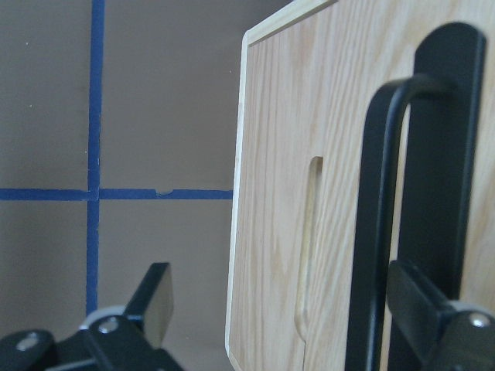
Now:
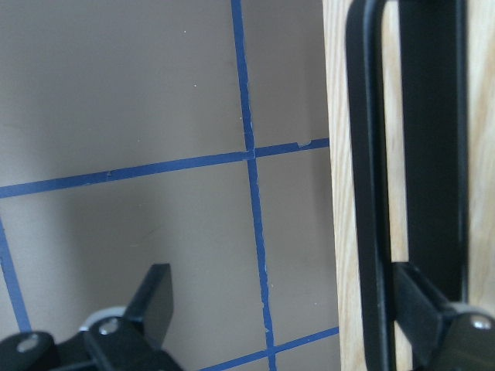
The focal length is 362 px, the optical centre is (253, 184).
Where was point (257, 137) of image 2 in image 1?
[105, 177]
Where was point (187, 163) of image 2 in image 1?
[6, 193]
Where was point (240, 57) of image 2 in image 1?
[95, 84]
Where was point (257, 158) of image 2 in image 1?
[100, 201]
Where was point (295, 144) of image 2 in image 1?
[153, 191]
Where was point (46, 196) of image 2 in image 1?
out of view
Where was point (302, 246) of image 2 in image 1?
hidden
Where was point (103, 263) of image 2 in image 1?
out of view
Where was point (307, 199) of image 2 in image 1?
[160, 256]
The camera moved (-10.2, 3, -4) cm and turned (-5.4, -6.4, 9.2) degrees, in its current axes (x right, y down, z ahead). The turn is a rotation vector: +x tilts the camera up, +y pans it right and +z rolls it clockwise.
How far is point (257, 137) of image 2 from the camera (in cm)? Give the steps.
In image 1: (105, 177)
Lens distortion: small
Corrected for the turn = (105, 177) rotated by (5.4, 6.4, -9.2) degrees = (148, 164)
Parallax in x = 148 - 257 = -109 px
Pixels from centre = 148 - 253 = -105 px
Depth = (focal length · move right - pixels from centre · move ahead) / parallax = (362 · (-10.2) - (-105) · (-4)) / (-109) = (-3692.4 - 420) / (-109) = -4112.4 / (-109) = 37.7 cm
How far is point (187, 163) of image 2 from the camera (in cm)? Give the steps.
In image 1: (6, 193)
Lens distortion: small
Corrected for the turn = (6, 193) rotated by (5.4, 6.4, -9.2) degrees = (63, 193)
Parallax in x = 63 - 187 = -124 px
Pixels from centre = 63 - 253 = -190 px
Depth = (focal length · move right - pixels from centre · move ahead) / parallax = (362 · (-10.2) - (-190) · (-4)) / (-124) = (-3692.4 - 760) / (-124) = -4452.4 / (-124) = 35.9 cm
